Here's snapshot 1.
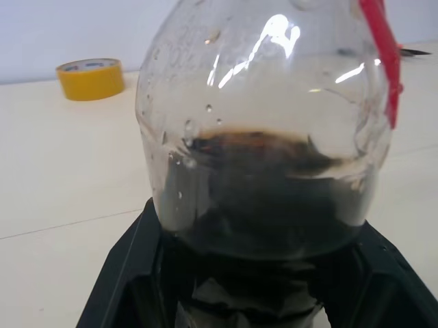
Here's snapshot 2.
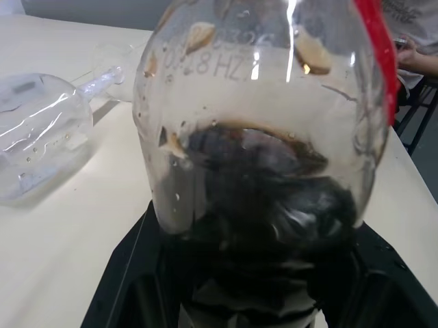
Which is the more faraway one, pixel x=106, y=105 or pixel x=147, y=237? Pixel x=106, y=105.
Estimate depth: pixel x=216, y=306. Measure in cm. 6.6 centimeters.
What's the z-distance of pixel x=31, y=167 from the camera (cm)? 17.1 centimeters.
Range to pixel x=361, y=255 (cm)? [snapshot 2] 6.5 centimeters.
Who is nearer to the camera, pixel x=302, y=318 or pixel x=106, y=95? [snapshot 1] Pixel x=302, y=318.
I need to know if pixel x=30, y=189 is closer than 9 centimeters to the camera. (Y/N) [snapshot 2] N.
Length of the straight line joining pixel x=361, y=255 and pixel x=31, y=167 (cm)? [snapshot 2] 18.8 centimeters.
